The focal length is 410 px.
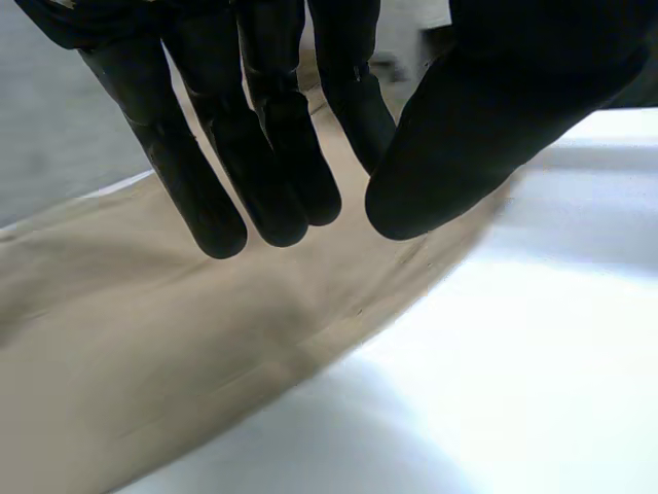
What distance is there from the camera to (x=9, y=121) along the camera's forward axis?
59.2 cm

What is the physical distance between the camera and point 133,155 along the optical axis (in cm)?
74.4

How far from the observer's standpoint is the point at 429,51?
5.270 feet

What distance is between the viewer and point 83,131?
26.43 inches

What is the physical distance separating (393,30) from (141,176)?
3.472ft

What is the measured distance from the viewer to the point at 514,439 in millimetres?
191

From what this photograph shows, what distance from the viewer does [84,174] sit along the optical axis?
2.240 feet

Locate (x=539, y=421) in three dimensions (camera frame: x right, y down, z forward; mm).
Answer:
(102, 83, 195)

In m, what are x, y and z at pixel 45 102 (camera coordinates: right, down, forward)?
(-0.444, -0.231, 0.624)

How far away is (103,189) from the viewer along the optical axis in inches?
27.66

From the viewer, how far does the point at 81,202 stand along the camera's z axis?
2.152ft

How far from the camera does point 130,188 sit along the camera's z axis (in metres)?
0.671

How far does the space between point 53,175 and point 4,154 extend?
0.223 feet

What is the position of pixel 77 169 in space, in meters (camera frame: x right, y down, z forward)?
(-0.424, -0.137, 0.673)
